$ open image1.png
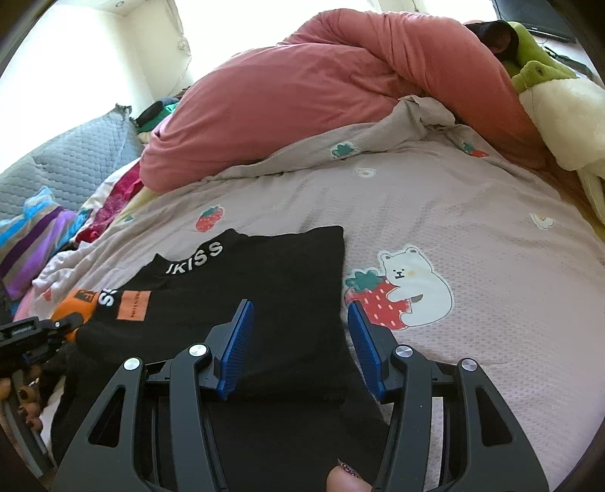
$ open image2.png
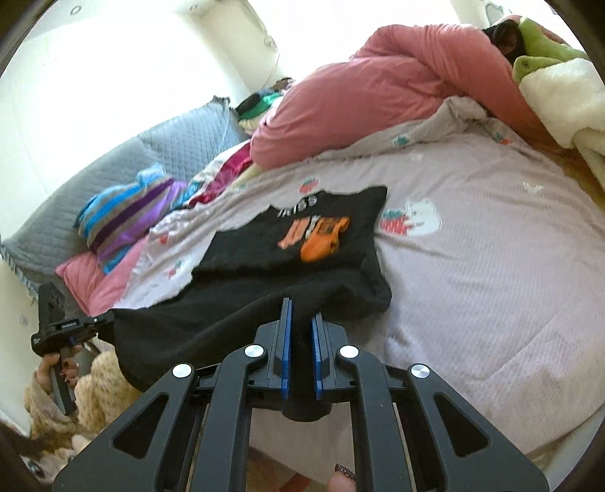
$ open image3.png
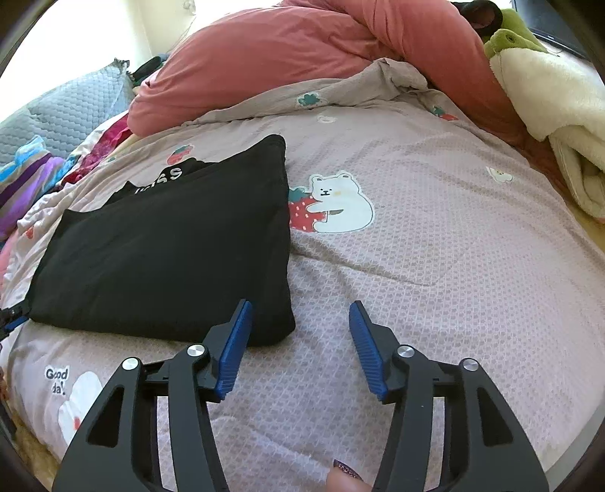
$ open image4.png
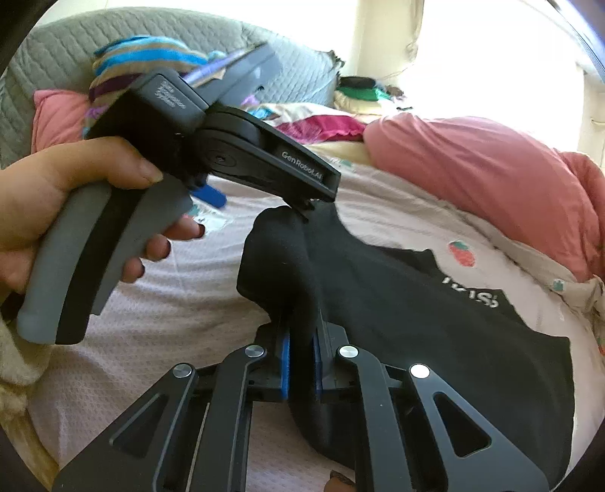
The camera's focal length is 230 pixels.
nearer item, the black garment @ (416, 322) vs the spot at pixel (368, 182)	The black garment @ (416, 322)
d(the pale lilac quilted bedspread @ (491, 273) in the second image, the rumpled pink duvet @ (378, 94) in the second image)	49.6 centimeters
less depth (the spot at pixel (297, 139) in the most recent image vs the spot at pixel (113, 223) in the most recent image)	The spot at pixel (113, 223) in the most recent image
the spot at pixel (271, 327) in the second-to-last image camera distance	12.0 centimeters
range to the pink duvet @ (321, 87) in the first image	35.4 centimeters
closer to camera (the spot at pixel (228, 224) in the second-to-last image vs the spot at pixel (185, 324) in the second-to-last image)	The spot at pixel (185, 324) in the second-to-last image
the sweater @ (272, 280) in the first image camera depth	22.3 centimeters
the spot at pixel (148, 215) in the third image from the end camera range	83.5 centimeters
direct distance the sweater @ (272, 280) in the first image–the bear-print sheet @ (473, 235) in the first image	21.3 centimeters
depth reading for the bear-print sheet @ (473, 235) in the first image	19.2 centimeters
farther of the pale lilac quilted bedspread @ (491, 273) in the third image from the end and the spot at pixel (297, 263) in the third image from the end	The spot at pixel (297, 263) in the third image from the end
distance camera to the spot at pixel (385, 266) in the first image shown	21.0 centimeters
